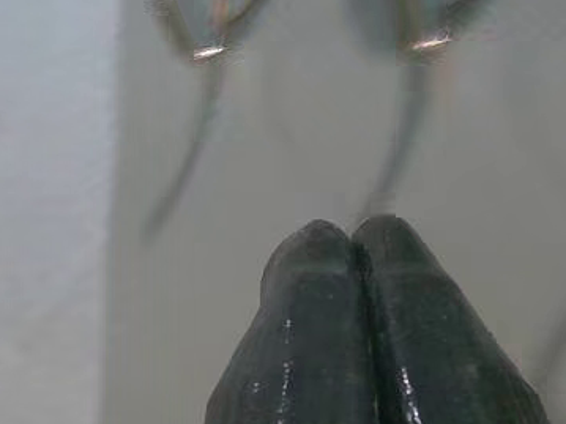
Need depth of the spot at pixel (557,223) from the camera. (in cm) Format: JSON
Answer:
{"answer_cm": 10.9}
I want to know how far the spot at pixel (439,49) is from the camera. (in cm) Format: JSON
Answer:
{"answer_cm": 12.2}
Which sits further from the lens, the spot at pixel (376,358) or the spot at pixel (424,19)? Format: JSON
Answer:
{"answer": "spot at pixel (424,19)"}
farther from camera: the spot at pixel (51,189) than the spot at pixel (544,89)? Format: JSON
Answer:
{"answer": true}
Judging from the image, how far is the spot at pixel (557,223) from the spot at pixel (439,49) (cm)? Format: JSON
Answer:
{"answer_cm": 4.0}
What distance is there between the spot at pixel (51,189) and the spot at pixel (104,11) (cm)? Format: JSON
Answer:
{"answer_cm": 6.6}
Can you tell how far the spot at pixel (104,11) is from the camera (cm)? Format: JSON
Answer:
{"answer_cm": 19.6}
